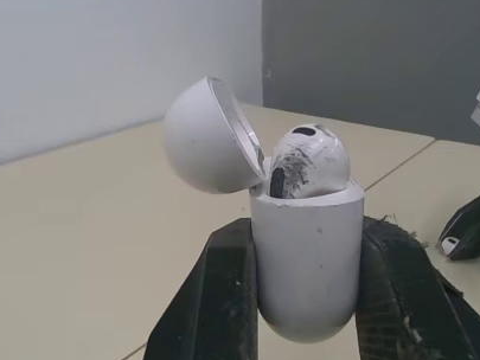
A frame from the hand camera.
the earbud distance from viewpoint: 8 cm
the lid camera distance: 7 cm
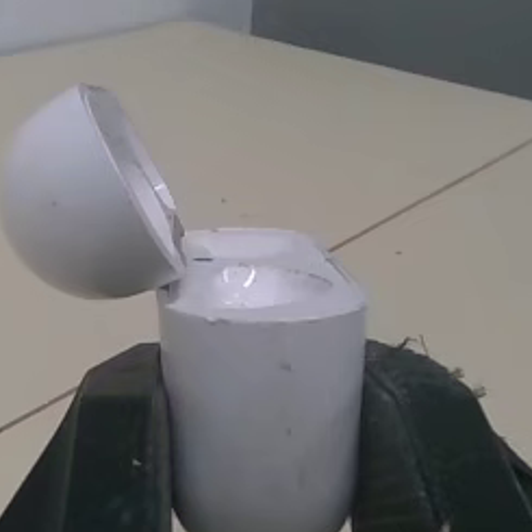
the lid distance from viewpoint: 8 cm
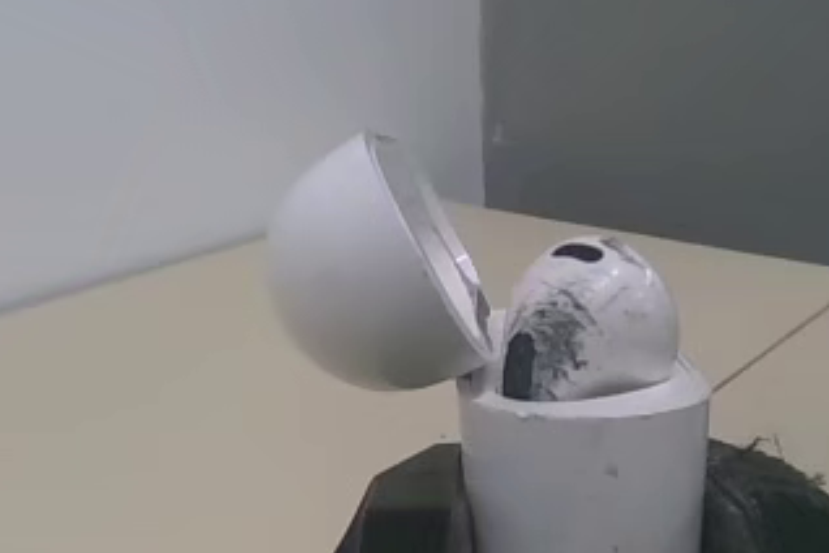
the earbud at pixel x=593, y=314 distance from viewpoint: 8 cm
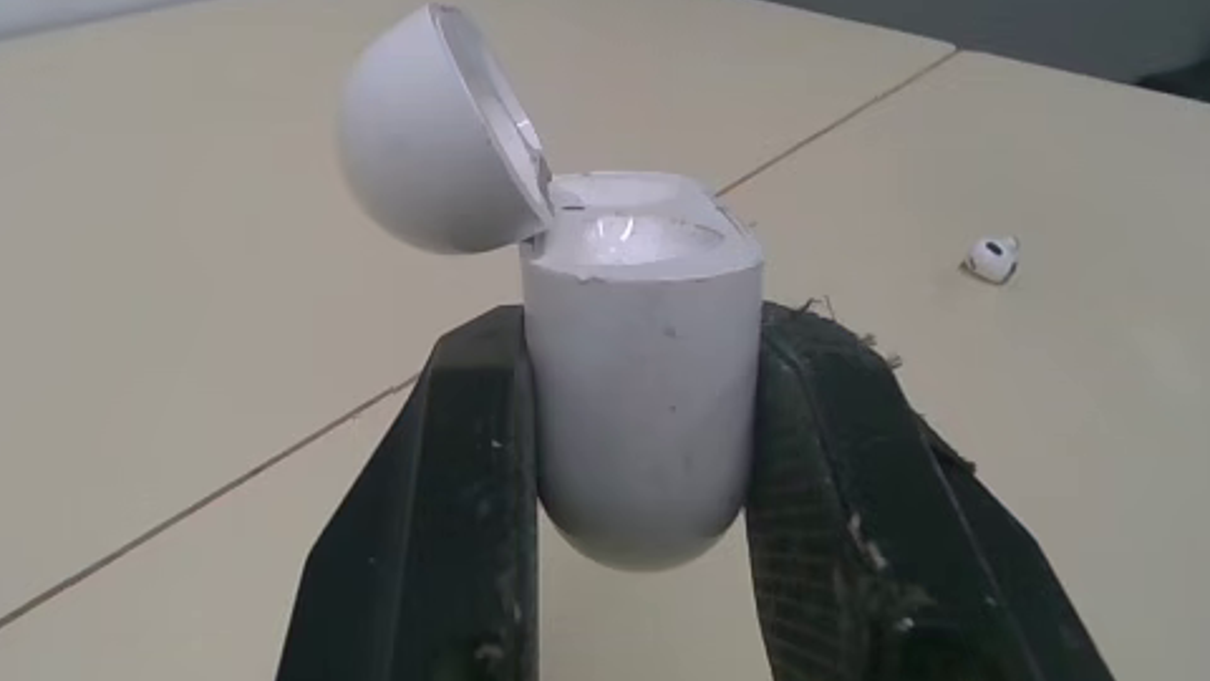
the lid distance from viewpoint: 8 cm
